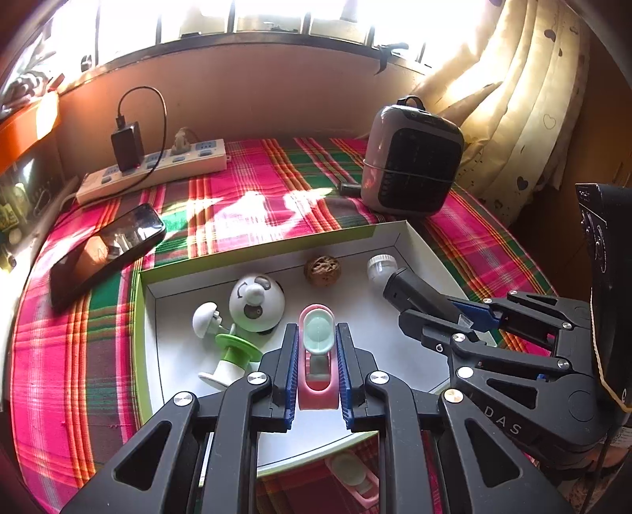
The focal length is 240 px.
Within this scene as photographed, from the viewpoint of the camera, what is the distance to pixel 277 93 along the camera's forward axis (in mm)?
373

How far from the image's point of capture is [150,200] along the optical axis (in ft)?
0.845

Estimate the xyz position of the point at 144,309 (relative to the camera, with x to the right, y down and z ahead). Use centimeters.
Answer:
(-12.2, 2.9, 14.0)

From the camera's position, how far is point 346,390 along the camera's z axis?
73 millimetres

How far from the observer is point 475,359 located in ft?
0.306

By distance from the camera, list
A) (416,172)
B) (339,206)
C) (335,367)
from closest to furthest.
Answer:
(335,367) < (416,172) < (339,206)

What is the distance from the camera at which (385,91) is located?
40.9cm

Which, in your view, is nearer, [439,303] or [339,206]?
[439,303]

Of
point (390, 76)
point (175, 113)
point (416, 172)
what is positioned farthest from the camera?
point (390, 76)

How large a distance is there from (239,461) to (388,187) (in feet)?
0.871

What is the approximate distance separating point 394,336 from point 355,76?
1.580 feet

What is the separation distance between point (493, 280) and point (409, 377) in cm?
18.3

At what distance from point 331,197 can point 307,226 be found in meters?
0.066

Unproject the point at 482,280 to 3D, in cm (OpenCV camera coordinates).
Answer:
(19.7, 1.3, 24.0)

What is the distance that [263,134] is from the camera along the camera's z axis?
425 millimetres

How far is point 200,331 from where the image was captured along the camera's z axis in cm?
14.4

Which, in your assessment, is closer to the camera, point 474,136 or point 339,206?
point 339,206

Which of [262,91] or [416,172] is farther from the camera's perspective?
[262,91]

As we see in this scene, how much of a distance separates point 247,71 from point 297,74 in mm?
96

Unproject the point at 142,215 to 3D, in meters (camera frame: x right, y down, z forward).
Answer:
(-0.195, -0.060, 0.218)

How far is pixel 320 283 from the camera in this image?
0.186 metres

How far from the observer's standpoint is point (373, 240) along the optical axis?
0.225m

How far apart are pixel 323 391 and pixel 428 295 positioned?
0.093 m
